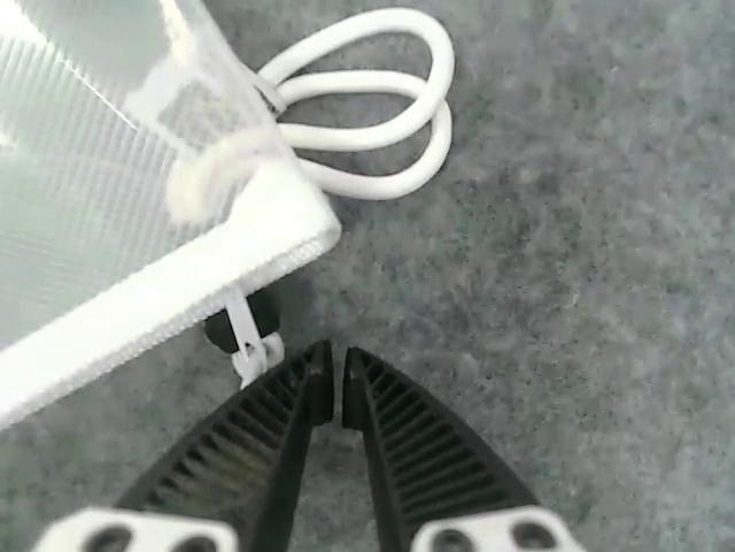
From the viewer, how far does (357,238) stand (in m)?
0.15

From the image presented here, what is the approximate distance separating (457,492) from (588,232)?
0.10 m

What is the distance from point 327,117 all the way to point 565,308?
0.09 m

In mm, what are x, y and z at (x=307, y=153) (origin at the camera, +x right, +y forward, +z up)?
(-20, 146, 35)

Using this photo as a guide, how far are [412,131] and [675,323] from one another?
0.10 metres

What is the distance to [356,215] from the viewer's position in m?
0.15

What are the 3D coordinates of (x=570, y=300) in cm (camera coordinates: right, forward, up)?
(5.7, 15.4, -0.7)

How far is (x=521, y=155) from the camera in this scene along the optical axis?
0.16 m

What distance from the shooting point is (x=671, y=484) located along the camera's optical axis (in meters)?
0.15

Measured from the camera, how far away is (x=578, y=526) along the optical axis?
0.478 feet

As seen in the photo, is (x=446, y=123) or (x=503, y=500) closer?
(x=503, y=500)

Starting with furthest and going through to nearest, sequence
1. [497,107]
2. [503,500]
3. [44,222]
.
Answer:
1. [497,107]
2. [44,222]
3. [503,500]

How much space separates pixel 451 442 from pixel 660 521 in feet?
0.30

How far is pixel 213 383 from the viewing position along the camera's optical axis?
13.5cm

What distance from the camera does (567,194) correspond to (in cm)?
15.8

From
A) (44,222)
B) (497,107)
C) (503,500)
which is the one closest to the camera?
(503,500)

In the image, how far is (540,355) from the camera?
0.15m

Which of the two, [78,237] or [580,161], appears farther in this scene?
[580,161]

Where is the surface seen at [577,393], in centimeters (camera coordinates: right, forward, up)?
(5.7, 15.1, -3.4)

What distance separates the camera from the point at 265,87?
0.464 feet

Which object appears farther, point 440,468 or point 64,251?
point 64,251

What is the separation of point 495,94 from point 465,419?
0.317 feet
